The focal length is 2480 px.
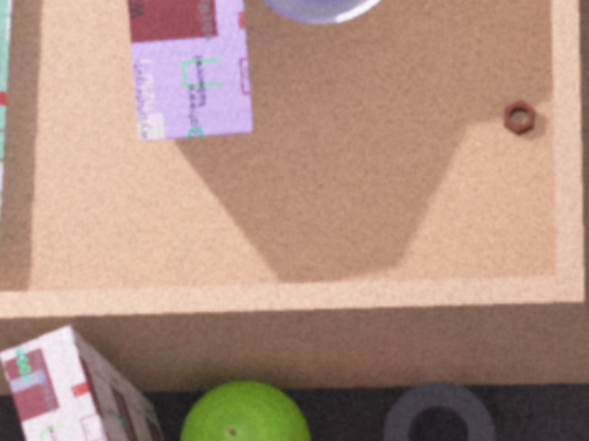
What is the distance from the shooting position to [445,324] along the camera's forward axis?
3.966 ft

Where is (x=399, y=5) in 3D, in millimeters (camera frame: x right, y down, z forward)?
(59, -121, 1402)

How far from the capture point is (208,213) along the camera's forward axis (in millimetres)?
1386

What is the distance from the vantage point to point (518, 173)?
136.1cm

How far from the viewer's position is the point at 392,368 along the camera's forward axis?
130.2 centimetres

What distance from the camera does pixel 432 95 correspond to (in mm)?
1383

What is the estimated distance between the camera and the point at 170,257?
4.535 feet

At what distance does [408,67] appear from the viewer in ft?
4.56

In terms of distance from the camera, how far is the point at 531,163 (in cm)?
136.2

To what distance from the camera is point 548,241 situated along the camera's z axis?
1348 mm
